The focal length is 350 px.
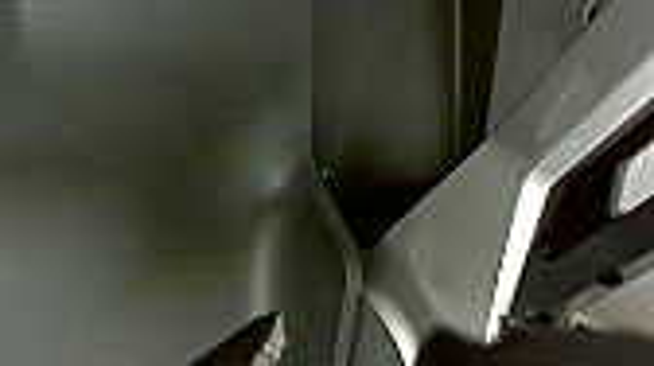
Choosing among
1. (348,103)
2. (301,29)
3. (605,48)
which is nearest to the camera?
(605,48)

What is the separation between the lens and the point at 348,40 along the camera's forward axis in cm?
24.7

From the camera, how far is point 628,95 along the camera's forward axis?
0.116m

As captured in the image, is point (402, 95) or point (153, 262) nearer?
point (153, 262)

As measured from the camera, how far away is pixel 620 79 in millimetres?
116

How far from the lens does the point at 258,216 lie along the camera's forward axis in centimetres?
18.7

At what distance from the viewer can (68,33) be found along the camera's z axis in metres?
0.128

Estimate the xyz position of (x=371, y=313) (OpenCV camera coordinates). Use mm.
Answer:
(27, 65, 188)

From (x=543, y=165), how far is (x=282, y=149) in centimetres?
12.3

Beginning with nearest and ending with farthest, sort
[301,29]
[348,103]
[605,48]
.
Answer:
[605,48] → [301,29] → [348,103]

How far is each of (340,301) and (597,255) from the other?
0.114m

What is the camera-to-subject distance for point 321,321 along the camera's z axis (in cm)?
19.4

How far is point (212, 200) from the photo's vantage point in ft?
0.569

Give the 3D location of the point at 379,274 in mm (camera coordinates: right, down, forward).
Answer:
(31, 45, 190)

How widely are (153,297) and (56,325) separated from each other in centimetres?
3.8

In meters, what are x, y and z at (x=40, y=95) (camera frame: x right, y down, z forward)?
(-0.103, -0.036, 0.127)

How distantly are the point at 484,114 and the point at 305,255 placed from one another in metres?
0.227

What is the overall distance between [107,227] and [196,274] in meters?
0.048

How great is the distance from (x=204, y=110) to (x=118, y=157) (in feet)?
0.139

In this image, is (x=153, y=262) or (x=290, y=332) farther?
(x=290, y=332)

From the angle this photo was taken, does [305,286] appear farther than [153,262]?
Yes

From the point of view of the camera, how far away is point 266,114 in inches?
7.18

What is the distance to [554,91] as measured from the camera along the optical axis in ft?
0.429
